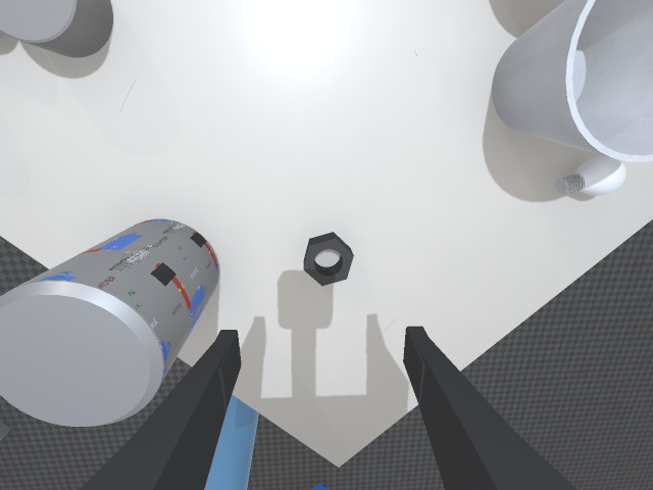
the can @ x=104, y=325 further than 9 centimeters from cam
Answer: yes
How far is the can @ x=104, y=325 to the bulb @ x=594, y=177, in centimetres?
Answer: approx. 29.3 centimeters
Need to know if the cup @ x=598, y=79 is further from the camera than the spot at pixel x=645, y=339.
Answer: no
